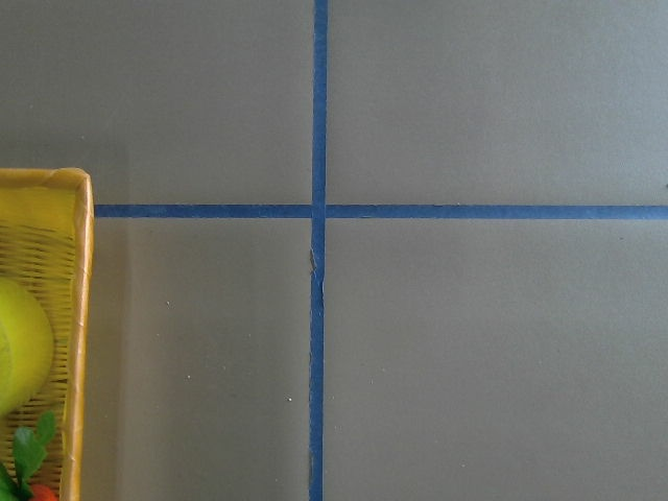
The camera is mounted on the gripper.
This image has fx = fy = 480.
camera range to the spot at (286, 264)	362mm
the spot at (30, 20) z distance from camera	369mm
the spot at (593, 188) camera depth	358mm
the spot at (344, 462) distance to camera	359mm
